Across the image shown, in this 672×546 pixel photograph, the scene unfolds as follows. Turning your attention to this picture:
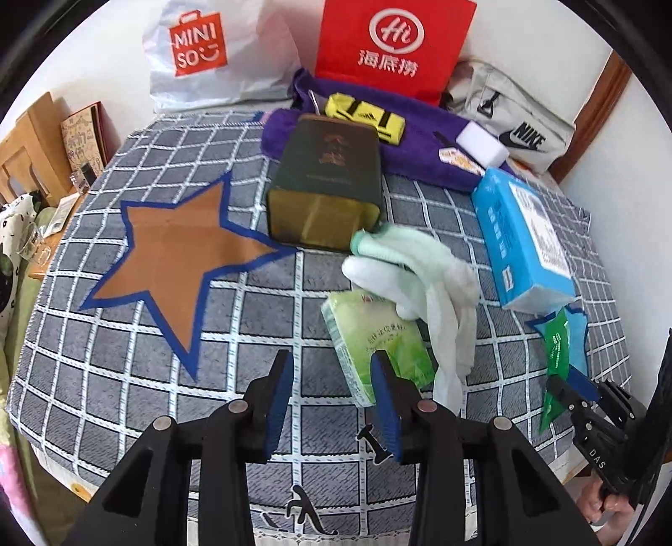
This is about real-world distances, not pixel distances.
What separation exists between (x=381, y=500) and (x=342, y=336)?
0.120 meters

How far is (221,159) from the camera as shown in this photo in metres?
0.242

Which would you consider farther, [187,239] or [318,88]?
[318,88]

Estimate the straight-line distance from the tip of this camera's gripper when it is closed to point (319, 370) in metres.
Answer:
0.040

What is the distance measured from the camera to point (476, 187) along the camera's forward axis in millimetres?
265

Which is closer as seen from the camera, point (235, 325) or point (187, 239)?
point (235, 325)

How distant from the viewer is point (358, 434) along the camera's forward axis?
15.1 centimetres

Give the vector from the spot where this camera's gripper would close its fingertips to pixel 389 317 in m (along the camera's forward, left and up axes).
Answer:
(0.033, -0.037, 0.018)

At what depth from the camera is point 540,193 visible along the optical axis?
359mm

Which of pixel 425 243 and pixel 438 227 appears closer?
pixel 425 243

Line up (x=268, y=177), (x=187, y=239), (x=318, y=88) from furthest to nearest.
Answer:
(x=318, y=88), (x=268, y=177), (x=187, y=239)

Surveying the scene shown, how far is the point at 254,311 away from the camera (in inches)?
6.92

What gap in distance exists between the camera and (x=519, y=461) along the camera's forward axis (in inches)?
1.90

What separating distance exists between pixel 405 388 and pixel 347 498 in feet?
0.359

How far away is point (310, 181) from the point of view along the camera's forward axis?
0.159 m

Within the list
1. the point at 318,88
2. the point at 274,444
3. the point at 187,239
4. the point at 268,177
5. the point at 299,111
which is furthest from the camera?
the point at 318,88

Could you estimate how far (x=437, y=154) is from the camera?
0.306 meters

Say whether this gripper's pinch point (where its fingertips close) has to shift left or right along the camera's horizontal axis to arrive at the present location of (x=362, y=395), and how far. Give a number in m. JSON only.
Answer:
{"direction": "right", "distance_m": 0.019}

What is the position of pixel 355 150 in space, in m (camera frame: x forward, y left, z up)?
(0.183, -0.019, 0.113)

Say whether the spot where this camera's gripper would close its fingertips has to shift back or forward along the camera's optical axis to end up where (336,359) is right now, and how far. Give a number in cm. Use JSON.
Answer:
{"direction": "forward", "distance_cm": 4.0}

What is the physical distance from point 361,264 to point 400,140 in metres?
0.247

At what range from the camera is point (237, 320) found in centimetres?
17.0

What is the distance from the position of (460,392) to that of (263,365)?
0.130 metres

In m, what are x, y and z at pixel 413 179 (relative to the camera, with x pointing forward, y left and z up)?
(0.273, -0.096, 0.132)

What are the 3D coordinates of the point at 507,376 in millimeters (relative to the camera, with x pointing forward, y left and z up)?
(184, -158, -76)

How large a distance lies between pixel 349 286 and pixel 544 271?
7.11 inches

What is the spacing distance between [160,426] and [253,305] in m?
0.122
